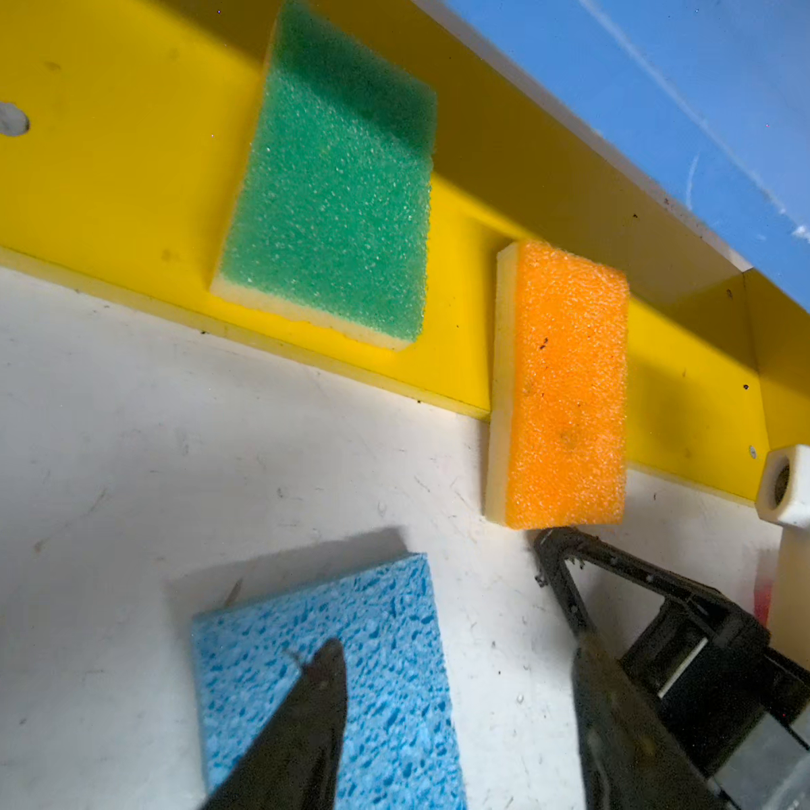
<question>If a loop walks image rows from top to bottom, which of the orange sponge at pixel (557, 462) or the blue sponge at pixel (399, 769) does it hit first?</question>
<answer>the orange sponge</answer>
<question>If the robot turns its camera a little to the right, does the orange sponge at pixel (557, 462) move toward the middle of the view?</question>
<answer>yes</answer>
<question>If a tool sweeps the orange sponge at pixel (557, 462) rightward in the camera image, does the orange sponge at pixel (557, 462) get closer to the blue sponge at pixel (399, 769)?</question>
<answer>no</answer>
<question>After a top-bottom mirror of this image, would the part of the blue board at pixel (737, 99) sit in the left or right half?</question>
<answer>right</answer>
